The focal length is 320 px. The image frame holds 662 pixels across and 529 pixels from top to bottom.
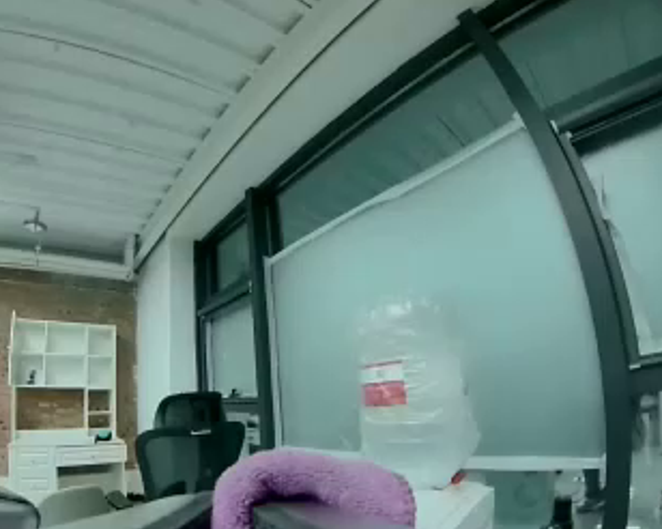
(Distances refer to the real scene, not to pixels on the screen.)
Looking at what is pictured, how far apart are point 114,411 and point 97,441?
41.3 cm

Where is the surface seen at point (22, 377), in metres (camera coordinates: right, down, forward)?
(-2.696, 0.916, 1.914)

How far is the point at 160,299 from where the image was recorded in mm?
2614

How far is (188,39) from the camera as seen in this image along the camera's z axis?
1510 millimetres

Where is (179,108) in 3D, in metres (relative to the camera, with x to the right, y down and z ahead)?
(-0.899, -1.037, 1.882)

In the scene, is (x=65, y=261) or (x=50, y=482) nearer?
(x=50, y=482)

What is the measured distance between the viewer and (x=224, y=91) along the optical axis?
6.164 feet

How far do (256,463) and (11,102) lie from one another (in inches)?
96.21

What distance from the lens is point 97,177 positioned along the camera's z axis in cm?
213.8

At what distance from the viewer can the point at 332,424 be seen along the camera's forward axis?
1553 mm

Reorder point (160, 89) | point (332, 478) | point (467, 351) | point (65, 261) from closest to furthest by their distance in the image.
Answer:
point (332, 478)
point (467, 351)
point (160, 89)
point (65, 261)

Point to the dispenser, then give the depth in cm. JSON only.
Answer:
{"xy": [467, 512], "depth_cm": 54.8}

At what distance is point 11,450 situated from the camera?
1.395 metres

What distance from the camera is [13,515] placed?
0.081m

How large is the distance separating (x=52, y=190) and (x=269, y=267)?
6.377 feet

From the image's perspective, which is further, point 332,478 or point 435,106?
point 435,106

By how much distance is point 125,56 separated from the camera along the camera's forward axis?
4.752ft

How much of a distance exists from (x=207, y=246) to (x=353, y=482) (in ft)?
9.834
